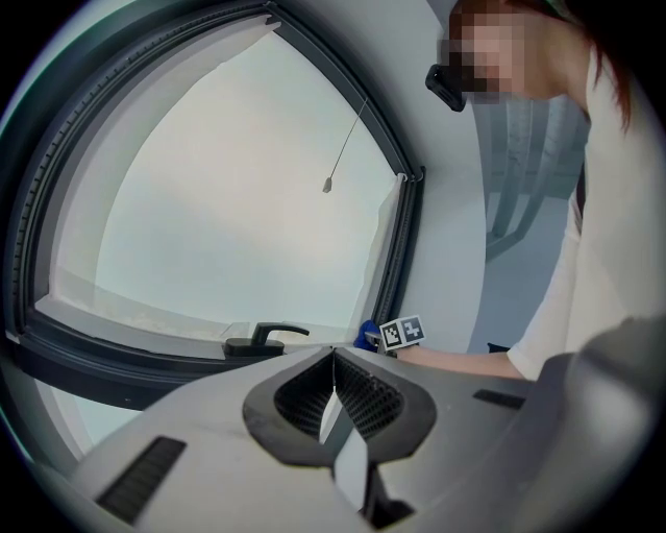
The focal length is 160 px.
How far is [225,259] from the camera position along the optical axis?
23.7cm

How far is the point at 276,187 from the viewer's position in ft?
0.93

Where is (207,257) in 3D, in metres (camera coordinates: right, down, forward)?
(-0.203, -0.016, 0.216)

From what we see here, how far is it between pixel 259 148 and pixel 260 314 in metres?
0.32

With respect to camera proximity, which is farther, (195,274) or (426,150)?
(426,150)

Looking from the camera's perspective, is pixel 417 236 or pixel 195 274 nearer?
pixel 195 274

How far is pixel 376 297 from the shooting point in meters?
0.55

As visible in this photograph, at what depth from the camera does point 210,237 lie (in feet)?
0.70

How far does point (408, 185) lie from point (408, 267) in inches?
14.38

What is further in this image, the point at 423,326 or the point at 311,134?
the point at 423,326

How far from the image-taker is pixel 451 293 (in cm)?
44.4

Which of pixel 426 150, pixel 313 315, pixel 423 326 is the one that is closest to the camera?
pixel 313 315

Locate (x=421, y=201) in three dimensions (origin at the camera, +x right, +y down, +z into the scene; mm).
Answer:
(382, -280, 602)

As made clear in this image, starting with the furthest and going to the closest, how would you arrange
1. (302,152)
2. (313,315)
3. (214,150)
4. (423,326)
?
(423,326) → (313,315) → (302,152) → (214,150)

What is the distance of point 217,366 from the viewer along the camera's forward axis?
0.617ft

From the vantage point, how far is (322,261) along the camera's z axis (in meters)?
0.39

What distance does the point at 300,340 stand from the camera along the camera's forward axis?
1.225 feet

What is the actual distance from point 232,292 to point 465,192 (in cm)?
82.6

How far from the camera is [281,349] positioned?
294 mm

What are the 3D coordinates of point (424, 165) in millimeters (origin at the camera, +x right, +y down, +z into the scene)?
(437, -484, 616)

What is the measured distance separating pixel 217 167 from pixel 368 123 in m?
0.50

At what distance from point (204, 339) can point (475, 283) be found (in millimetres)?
715

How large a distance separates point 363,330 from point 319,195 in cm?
41.8
